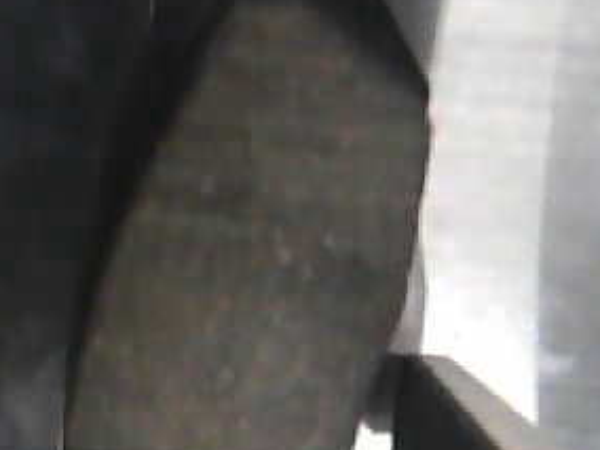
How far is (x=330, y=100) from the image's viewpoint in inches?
4.33

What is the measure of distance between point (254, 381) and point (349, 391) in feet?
0.035

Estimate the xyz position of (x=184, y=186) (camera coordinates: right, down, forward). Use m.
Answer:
(-0.012, -0.004, 0.111)

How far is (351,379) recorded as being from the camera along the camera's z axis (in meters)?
0.120

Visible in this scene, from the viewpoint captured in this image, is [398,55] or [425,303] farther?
[425,303]

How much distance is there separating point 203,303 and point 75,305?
2.1 centimetres

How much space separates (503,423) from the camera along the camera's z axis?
4.21 inches

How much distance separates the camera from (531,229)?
0.432 ft

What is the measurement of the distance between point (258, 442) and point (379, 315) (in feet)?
0.066

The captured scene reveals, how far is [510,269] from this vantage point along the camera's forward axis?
133mm

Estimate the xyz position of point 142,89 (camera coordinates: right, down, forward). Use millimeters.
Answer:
(-18, -16, 120)

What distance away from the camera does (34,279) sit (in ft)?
0.415

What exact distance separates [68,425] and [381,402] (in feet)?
0.131

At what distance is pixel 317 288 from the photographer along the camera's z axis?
11.6 cm

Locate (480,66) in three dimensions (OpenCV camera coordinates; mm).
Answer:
(20, -18, 124)

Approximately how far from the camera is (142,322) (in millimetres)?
115

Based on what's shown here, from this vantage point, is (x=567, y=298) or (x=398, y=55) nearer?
(x=398, y=55)

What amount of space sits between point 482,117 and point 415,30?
0.044ft

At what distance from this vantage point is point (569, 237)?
133 mm

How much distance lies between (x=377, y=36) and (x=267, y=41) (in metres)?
0.012
